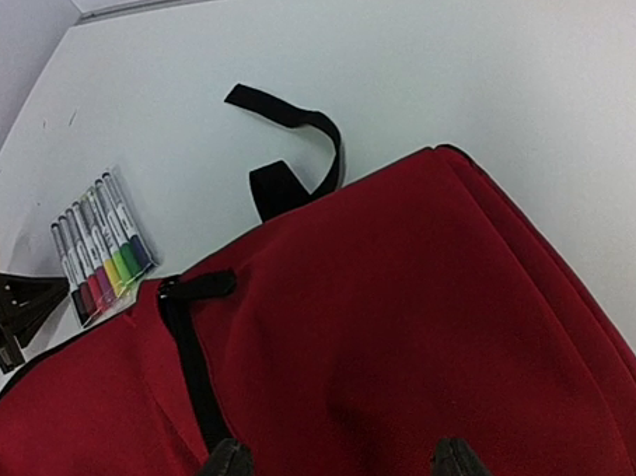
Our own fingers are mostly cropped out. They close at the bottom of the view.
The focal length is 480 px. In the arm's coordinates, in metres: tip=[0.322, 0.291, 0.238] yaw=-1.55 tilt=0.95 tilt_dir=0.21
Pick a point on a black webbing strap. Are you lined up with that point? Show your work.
Black webbing strap: pixel (278, 192)
Spot straight below the gripper: (442, 441)
Offset right in the picture ≈ -0.113 m
Offset up in the picture ≈ 0.189 m
Picture right, in the arm's axes = (cos(yaw), sin(yaw)) = (cos(-1.55), sin(-1.55)) = (0.021, -1.000)
Picture up, in the arm's axes = (-sin(yaw), cos(yaw)) = (1.000, 0.021)
Move = offset right * picture right + offset up * picture up = -0.113 * (0.021, -1.000) + 0.189 * (1.000, 0.021) = (0.187, 0.117) m
Goal = tip + move = (0.322, 0.291) + (0.187, 0.117) = (0.509, 0.408) m
Distance to move = sqrt(0.187^2 + 0.117^2) = 0.221 m
Lined up (within 0.02 m)? 0.221 >= 0.02, so no
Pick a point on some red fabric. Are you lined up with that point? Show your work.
Red fabric: pixel (402, 315)
Spot straight below the gripper: (442, 441)
Offset right in the picture ≈ -0.005 m
Offset up in the picture ≈ 0.057 m
Picture right, in the arm's axes = (cos(yaw), sin(yaw)) = (cos(-1.55), sin(-1.55)) = (0.021, -1.000)
Picture up, in the arm's axes = (-sin(yaw), cos(yaw)) = (1.000, 0.021)
Move = offset right * picture right + offset up * picture up = -0.005 * (0.021, -1.000) + 0.057 * (1.000, 0.021) = (0.057, 0.006) m
Goal = tip + move = (0.322, 0.291) + (0.057, 0.006) = (0.379, 0.297) m
Distance to move = sqrt(0.057^2 + 0.006^2) = 0.057 m
Lined up (within 0.02 m)? 0.057 >= 0.02, so no
